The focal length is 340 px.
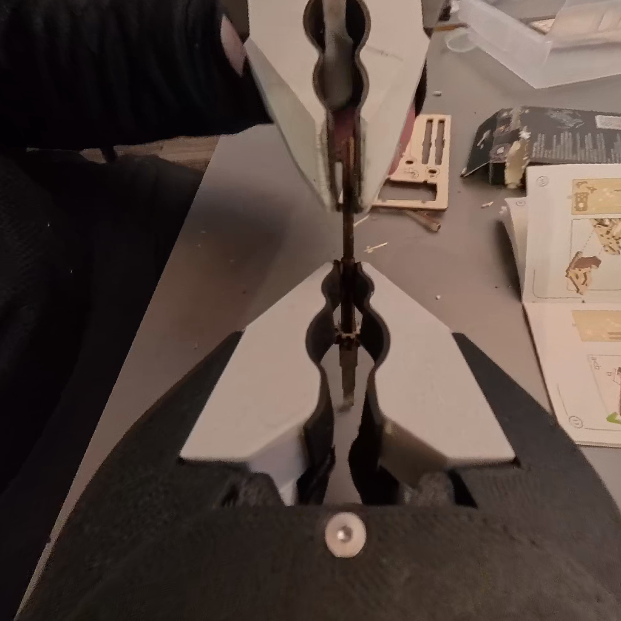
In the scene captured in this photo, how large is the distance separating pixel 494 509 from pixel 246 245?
10.13 inches

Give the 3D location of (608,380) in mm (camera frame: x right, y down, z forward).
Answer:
(165, 39, 173)

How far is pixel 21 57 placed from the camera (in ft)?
0.78

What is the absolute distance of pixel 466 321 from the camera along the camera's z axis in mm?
210

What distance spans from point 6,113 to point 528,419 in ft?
1.20

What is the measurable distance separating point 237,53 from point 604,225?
0.24 meters

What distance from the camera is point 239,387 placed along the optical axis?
8.0cm

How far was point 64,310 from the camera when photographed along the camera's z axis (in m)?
0.24

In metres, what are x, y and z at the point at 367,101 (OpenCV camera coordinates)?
(0.018, -0.066, 0.104)

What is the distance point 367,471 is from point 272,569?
137 mm

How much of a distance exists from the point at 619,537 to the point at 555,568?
1.6 cm

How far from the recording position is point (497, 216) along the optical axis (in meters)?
0.26

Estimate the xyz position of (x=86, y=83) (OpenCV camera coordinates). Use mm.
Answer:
(-146, -151, 240)

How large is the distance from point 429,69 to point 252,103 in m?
0.34

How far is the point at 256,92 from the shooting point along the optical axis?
0.22 meters

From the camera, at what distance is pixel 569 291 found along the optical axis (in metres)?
0.20

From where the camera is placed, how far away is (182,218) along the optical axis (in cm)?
32.2

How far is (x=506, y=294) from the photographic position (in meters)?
0.22
